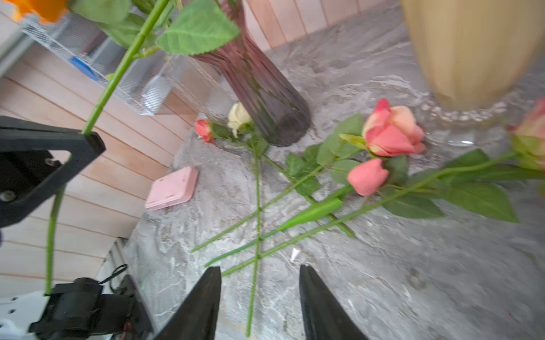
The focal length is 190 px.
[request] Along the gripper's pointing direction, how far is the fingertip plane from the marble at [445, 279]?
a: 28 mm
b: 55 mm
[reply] b
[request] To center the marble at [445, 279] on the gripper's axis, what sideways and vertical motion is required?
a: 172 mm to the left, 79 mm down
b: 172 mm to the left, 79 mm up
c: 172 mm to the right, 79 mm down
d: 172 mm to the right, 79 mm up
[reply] c
